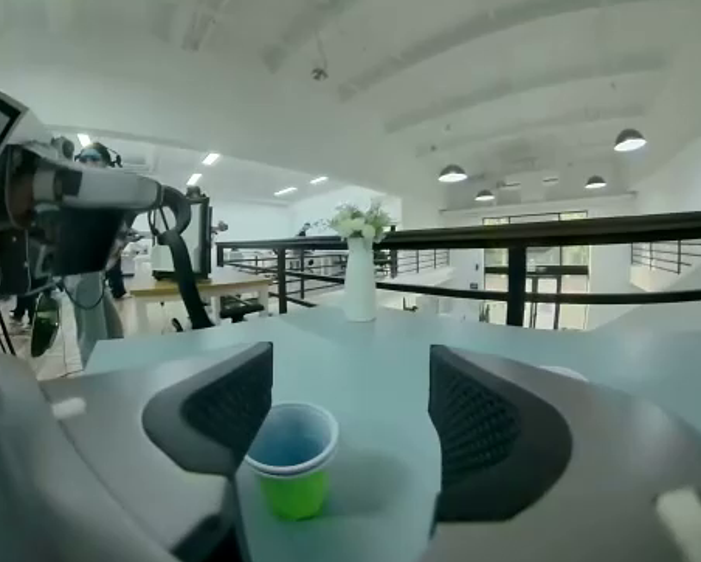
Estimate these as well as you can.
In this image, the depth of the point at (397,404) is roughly 0.3 m.
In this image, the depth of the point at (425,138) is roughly 4.7 m.
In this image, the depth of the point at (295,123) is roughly 3.2 m.
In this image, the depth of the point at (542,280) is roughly 5.9 m.
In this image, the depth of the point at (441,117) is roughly 3.7 m.
